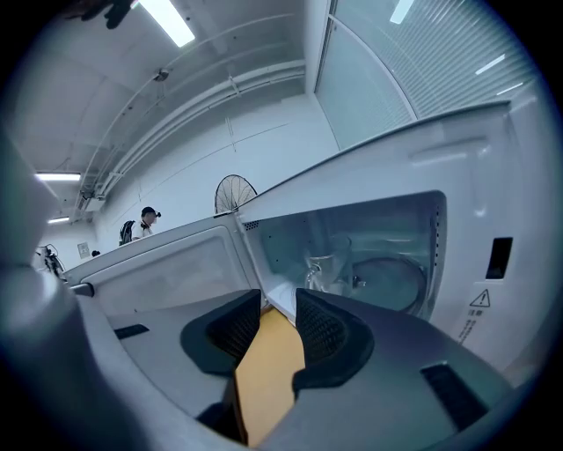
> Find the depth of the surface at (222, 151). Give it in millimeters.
1877
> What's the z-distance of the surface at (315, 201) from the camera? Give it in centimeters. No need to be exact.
10
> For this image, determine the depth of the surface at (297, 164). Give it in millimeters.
1733
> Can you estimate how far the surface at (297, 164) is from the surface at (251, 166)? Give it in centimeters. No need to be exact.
67
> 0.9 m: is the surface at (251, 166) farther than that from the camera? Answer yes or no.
yes
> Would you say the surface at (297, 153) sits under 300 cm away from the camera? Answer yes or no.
yes
